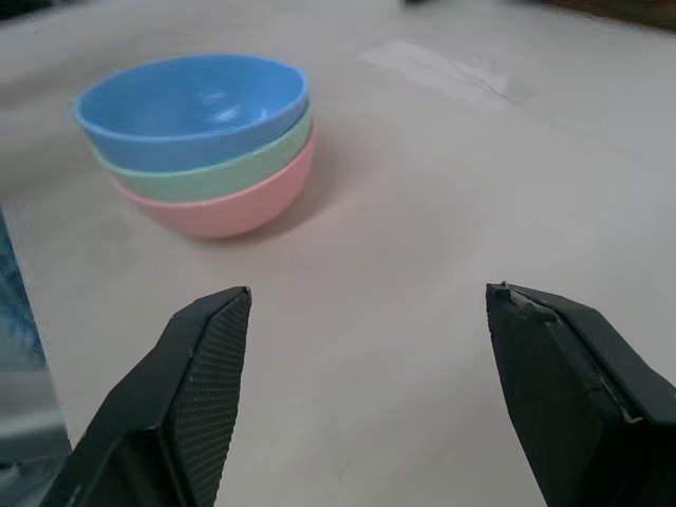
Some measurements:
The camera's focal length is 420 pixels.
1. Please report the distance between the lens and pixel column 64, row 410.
Somewhere near 216mm.
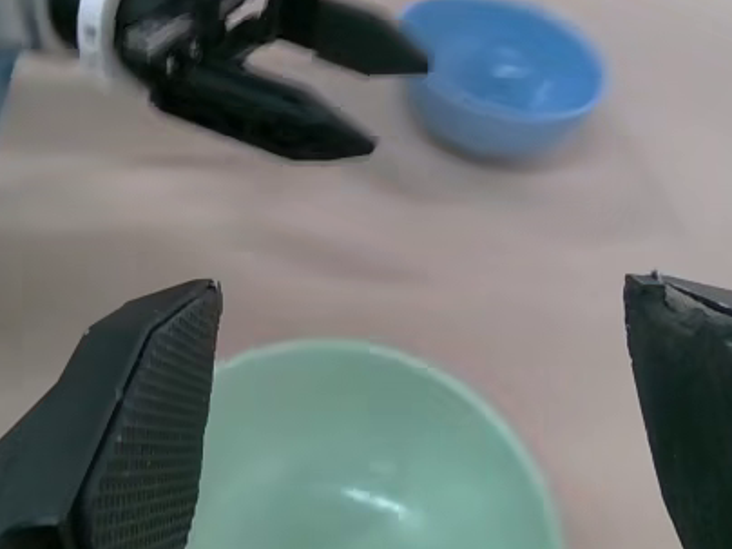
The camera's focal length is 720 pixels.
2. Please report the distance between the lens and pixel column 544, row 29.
Somewhere near 467mm.
